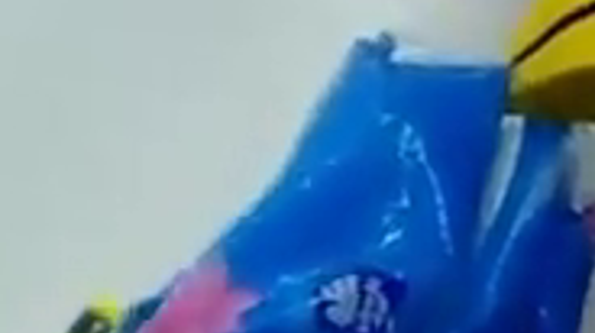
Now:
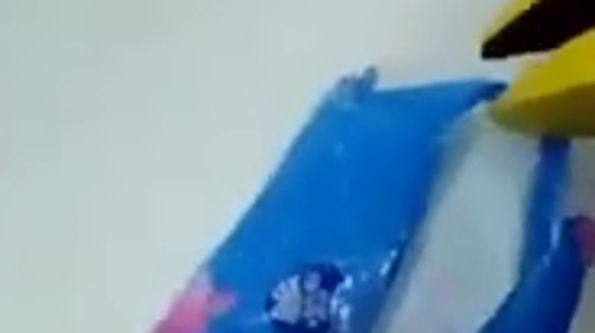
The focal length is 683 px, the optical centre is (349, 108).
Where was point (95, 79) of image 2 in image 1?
[174, 66]
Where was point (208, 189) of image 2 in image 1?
[257, 136]
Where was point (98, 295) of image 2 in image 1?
[184, 202]
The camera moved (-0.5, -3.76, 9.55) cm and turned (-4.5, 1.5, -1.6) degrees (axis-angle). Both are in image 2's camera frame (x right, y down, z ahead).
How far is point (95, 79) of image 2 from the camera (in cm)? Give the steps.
Same point in image 1: (174, 66)
Lens distortion: too large to triangulate
Depth ~ 22.0 cm
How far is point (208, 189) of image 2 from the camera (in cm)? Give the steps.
Same point in image 1: (257, 136)
Lens distortion: small
Corrected for the turn = (257, 136) rotated by (4.5, -1.5, 1.6) degrees = (239, 79)
Parallax in y = 79 - 189 = -110 px
Pixels from centre = 79 - 108 = -29 px
Depth = (focal length * move down - pixels from centre * move ahead) / parallax = (683 * (-3.76) - (-29) * 9.55) / (-110) = (-2568.08 - (-276.95)) / (-110) = -2291.13 / (-110) = 20.8 cm
